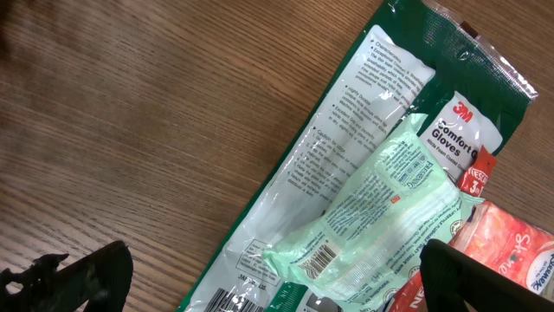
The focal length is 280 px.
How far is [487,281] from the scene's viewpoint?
6.8 centimetres

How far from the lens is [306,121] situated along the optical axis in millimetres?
186

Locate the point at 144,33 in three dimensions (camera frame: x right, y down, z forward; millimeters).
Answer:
(-83, -76, 173)

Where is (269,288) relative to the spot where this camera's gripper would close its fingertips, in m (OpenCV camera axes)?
(-0.005, 0.053, 0.090)

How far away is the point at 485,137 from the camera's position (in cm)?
20.0

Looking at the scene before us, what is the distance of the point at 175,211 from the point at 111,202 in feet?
0.13

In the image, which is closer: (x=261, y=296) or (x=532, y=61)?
(x=261, y=296)

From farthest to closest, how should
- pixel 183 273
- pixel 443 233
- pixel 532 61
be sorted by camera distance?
pixel 532 61
pixel 183 273
pixel 443 233

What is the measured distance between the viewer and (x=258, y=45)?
0.18 meters

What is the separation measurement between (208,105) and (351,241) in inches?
4.81

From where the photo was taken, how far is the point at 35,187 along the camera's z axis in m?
0.17

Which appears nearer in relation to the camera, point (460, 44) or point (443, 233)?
point (443, 233)

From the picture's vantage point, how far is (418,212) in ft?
0.54

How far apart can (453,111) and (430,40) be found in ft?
0.17

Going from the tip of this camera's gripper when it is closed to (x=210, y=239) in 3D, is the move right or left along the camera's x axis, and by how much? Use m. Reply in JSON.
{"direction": "left", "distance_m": 0.045}

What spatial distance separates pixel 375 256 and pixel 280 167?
0.08m

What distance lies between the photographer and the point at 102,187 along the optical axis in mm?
177

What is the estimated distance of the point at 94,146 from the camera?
174 mm

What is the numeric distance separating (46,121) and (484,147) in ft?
0.95

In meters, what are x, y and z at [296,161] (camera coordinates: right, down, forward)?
(0.012, 0.003, 0.186)

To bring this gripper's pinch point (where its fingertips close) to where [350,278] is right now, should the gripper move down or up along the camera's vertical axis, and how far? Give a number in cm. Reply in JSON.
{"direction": "down", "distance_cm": 3.7}

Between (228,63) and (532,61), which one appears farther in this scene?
(532,61)

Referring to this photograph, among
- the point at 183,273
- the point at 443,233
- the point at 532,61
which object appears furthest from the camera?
the point at 532,61

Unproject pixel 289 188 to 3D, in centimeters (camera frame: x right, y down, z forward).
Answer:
(0.8, 2.1, 18.6)

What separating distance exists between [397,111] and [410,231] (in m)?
0.08

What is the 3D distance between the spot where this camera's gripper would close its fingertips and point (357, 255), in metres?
0.09

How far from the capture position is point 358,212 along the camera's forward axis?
0.538 feet
